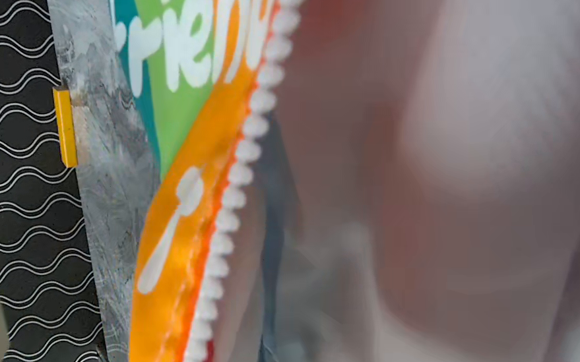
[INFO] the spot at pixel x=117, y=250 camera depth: 439 mm
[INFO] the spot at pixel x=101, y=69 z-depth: 388 mm
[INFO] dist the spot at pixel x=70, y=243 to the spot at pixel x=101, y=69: 324 mm
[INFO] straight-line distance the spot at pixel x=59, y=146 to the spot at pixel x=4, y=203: 110 mm
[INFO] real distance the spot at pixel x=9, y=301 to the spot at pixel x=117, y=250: 265 mm
